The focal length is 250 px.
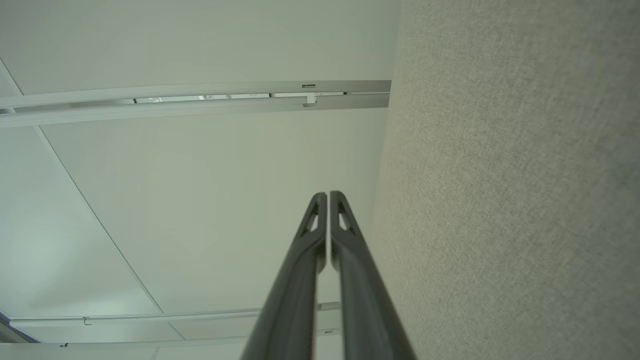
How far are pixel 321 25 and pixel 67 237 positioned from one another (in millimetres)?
1105

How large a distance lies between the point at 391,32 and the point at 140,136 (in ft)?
2.408

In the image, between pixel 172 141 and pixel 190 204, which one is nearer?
pixel 172 141

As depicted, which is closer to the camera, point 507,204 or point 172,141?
point 507,204

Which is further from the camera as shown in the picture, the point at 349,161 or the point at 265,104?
the point at 349,161

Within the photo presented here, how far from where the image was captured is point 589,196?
109 millimetres

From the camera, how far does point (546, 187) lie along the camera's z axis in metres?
0.130

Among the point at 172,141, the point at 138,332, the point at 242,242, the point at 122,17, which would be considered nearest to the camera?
the point at 122,17

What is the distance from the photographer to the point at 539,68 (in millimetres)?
131

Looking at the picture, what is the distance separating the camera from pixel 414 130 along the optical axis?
28.7cm

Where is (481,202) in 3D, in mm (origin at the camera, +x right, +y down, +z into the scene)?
(120, 17, 178)

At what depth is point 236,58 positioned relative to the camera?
61.7 centimetres

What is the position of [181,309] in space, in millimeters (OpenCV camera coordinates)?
(-633, 605, 1118)

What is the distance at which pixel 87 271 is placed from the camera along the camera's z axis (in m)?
0.931

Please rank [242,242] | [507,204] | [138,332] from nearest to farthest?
[507,204] → [242,242] → [138,332]

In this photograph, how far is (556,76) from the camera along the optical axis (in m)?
0.122

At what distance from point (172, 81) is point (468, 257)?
0.741m

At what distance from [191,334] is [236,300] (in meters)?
0.334

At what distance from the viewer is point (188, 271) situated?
98.2cm

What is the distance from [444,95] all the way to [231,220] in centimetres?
80.8

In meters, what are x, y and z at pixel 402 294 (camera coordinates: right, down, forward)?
(0.113, 0.157, 0.330)

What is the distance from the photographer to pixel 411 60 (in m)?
0.296

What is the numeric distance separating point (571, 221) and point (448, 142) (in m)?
0.115
